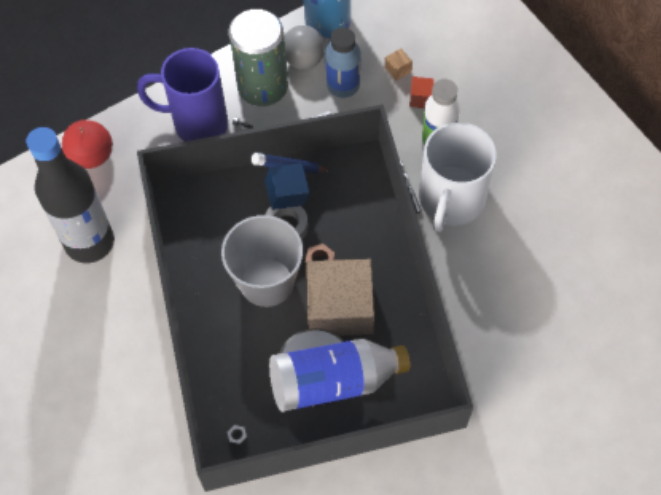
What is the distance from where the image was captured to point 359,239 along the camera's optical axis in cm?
136.4

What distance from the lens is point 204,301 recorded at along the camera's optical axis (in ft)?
4.364

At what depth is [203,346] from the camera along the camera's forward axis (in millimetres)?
1305

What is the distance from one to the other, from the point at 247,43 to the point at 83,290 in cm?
35.2

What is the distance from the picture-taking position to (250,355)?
1.299m

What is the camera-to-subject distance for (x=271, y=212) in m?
1.360

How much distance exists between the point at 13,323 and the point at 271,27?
46.2cm

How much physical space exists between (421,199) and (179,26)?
109.6cm

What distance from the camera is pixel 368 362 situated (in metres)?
1.196

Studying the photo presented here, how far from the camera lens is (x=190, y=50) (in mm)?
1355

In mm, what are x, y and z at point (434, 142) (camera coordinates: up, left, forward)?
(126, -124, 1330)

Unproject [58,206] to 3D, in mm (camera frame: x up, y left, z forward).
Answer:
(44, 292, 1231)

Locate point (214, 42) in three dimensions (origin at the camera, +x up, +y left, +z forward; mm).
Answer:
(417, 235, 2293)

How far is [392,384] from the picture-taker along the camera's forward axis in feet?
4.202

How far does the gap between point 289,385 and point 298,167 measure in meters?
0.293

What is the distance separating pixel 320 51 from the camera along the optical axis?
144.5 centimetres
